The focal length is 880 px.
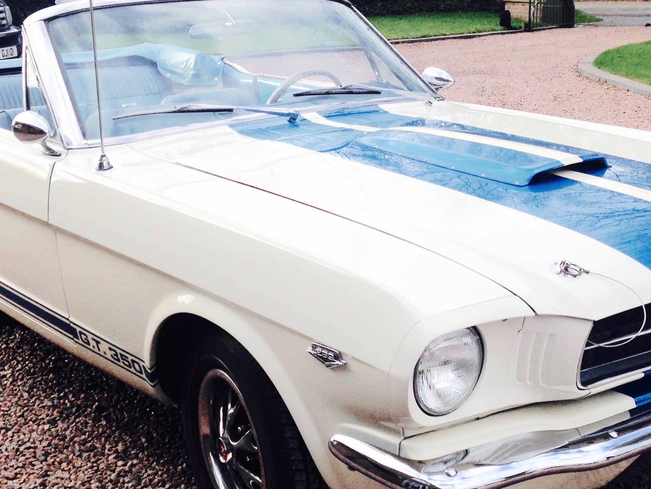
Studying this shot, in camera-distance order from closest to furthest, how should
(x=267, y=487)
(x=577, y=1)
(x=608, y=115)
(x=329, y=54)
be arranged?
(x=267, y=487) < (x=329, y=54) < (x=608, y=115) < (x=577, y=1)

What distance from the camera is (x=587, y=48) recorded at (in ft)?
51.8

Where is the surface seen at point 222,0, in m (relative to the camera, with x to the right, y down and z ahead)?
(-0.40, -0.96, 3.50)

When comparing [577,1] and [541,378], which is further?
[577,1]

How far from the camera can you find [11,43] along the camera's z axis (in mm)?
10776

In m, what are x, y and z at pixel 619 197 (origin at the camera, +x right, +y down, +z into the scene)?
(0.81, -0.13, 2.41)

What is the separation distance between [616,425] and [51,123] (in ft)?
6.69

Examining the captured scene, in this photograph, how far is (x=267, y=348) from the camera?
207 cm

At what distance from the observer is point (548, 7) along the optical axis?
817 inches

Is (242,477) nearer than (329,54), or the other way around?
(242,477)

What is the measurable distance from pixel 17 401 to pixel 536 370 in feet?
7.46

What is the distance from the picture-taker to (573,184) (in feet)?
8.28

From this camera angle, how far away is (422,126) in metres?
3.19

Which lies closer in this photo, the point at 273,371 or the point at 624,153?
the point at 273,371

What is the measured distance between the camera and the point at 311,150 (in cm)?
281

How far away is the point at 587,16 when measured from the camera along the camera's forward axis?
23722mm

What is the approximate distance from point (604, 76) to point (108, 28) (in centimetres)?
946

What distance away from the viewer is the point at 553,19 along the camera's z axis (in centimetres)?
2088

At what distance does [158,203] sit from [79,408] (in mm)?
1301

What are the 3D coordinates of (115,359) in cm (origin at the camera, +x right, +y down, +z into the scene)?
(-64, 35, 271)

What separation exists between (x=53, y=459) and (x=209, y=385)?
94cm

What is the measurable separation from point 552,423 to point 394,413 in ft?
1.26

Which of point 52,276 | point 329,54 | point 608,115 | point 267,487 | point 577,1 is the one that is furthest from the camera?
point 577,1
